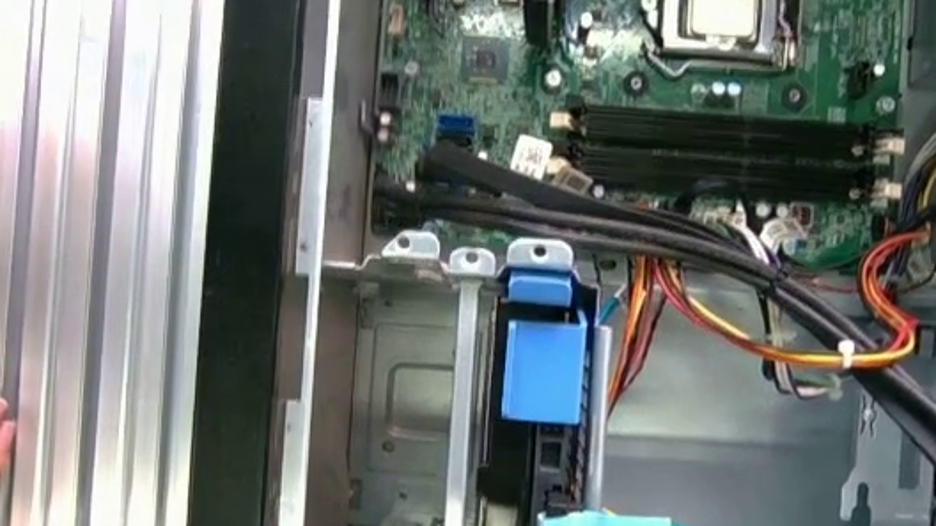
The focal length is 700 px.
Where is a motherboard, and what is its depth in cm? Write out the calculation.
Position in the image: (655, 39)
Edge pixels: (381, 49), (903, 70)
Size in the image = √((903 − 381)² + (70 − 49)²) = 522 px
Real size ≈ 24.7 cm
Depth = focal length × real size / size in the image = 700 × 24.7 / 522 = 33.1 cm
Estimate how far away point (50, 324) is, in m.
0.341
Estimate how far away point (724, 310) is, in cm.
34.4
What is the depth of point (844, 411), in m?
0.344
